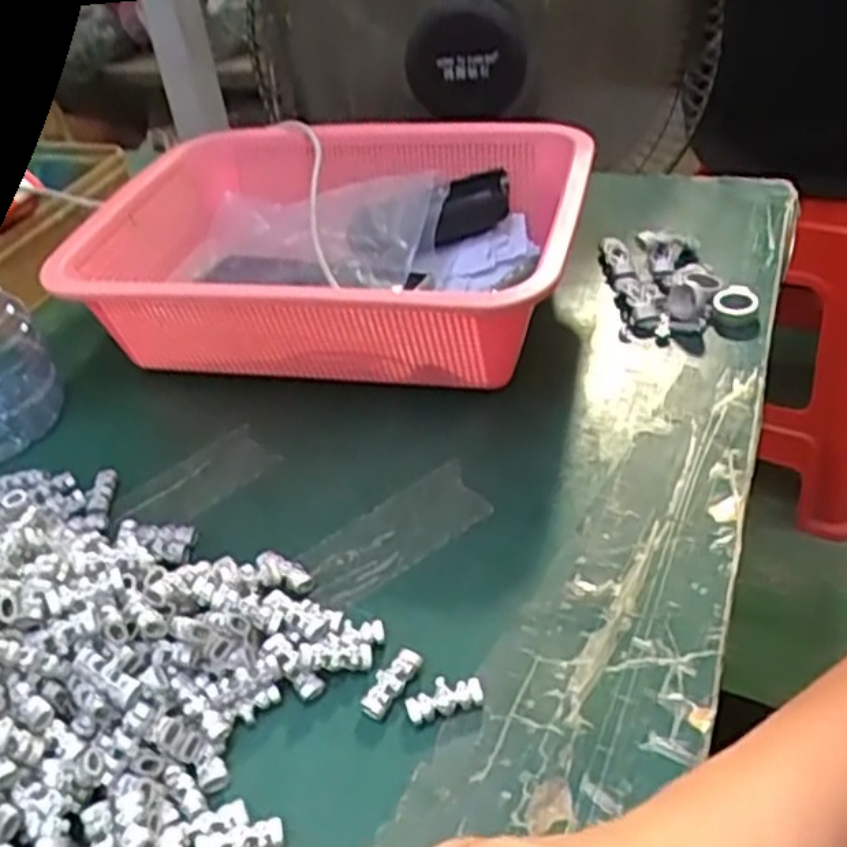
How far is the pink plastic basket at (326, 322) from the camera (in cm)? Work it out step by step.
Edges: (44, 260), (567, 260)
Real size ≈ 33.0 cm
Size in pixels = 567 - 44 = 523 px
Focal length ≈ 880 px
Depth = focal length · real size / size in pixels = 880 · 33.0 / 523 = 55.5 cm
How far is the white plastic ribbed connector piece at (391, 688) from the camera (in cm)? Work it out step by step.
Edges: (413, 651), (367, 716)
Real size ≈ 3.2 cm
Size in pixels = √((413 - 367)² + (716 - 651)²) = 80 px
Depth = focal length · real size / size in pixels = 880 · 3.2 / 80 = 35.2 cm
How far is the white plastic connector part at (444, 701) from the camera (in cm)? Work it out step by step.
Edges: (405, 709), (481, 685)
Real size ≈ 3.2 cm
Size in pixels = √((481 - 405)² + (709 - 685)²) = 80 px
Depth = focal length · real size / size in pixels = 880 · 3.2 / 80 = 35.2 cm
